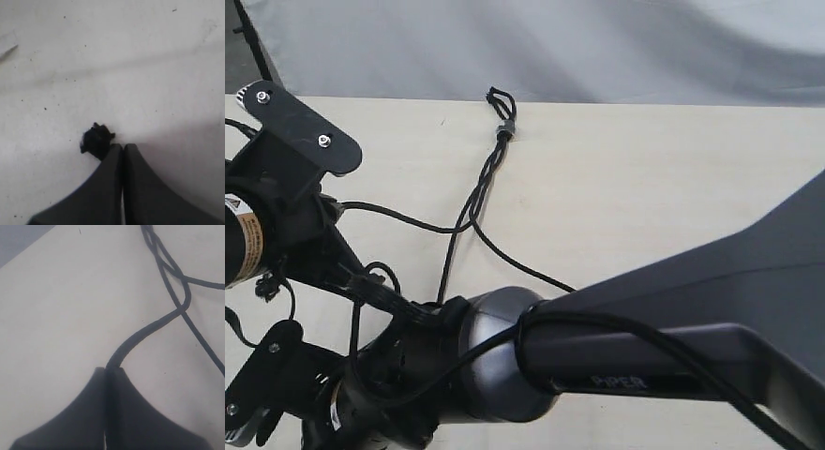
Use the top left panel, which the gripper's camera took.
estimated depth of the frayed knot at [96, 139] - 12.5 cm
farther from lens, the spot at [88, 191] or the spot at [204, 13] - the spot at [204, 13]
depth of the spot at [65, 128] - 13.4 cm
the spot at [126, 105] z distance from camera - 13.6 cm
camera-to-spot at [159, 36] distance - 14.1 cm
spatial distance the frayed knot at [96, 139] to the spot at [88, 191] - 5.2 cm
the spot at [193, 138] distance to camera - 13.0 cm
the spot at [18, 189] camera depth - 13.0 cm
